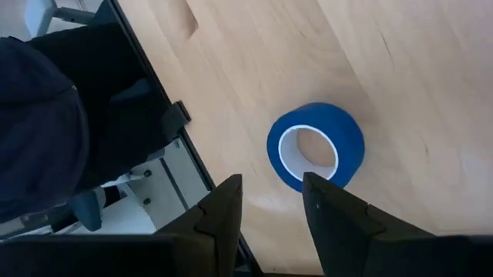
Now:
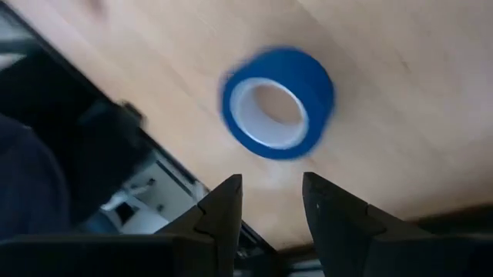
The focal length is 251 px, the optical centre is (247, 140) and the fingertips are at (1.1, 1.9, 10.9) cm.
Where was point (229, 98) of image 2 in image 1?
[277, 131]
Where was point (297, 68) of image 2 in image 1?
[340, 124]
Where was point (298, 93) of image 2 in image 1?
[335, 142]
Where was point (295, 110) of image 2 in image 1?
[331, 155]
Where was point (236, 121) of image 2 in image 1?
[276, 150]
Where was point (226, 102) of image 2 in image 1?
[274, 134]
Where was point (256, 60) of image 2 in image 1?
[306, 108]
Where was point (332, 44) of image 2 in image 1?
[371, 113]
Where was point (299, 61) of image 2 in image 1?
[342, 119]
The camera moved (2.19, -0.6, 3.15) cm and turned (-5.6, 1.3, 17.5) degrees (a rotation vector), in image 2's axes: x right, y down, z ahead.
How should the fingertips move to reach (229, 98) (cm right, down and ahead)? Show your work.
Match in image 1: (277, 131)
Lens distortion: small
Corrected for the turn = (277, 131) rotated by (5.6, -1.3, -17.5) degrees = (264, 99)
Disparity in x = 264 - 229 = 35 px
Pixels from centre = 264 - 247 = 17 px
Depth = (focal length · move right - pixels from centre · move ahead) / disparity = (251 · 2.19 - 17 · 3.15) / 35 = (549.69 - 53.55) / 35 = 496.14 / 35 = 14.2 cm
Right of the camera = (x - centre x) · depth / focal length = (229 - 247) · 14.2 / 251 = -1.0 cm
Down from the camera = (y - centre y) · depth / focal length = (98 - 140) · 14.2 / 251 = -2.4 cm
From the fingertips = (right, down, depth) - fingertips = (-1.0, -2.4, 14.2) - (1.1, 1.9, 10.9) = (-2.1, -4.3, 3.3) cm
Would the fingertips close on that exact spot? no
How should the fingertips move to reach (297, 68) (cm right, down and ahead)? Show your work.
Match in image 1: (340, 124)
Lens distortion: small
Corrected for the turn = (340, 124) rotated by (5.6, -1.3, -17.5) degrees = (322, 73)
Disparity in x = 322 - 297 = 25 px
Pixels from centre = 322 - 247 = 75 px
Depth = (focal length · move right - pixels from centre · move ahead) / disparity = (251 · 2.19 - 75 · 3.15) / 25 = (549.69 - 236.25) / 25 = 313.44 / 25 = 12.5 cm
Right of the camera = (x - centre x) · depth / focal length = (297 - 247) · 12.5 / 251 = 2.5 cm
Down from the camera = (y - centre y) · depth / focal length = (68 - 140) · 12.5 / 251 = -3.6 cm
From the fingertips = (right, down, depth) - fingertips = (2.5, -3.6, 12.5) - (1.1, 1.9, 10.9) = (1.4, -5.5, 1.6) cm
Would the fingertips close on that exact spot? no
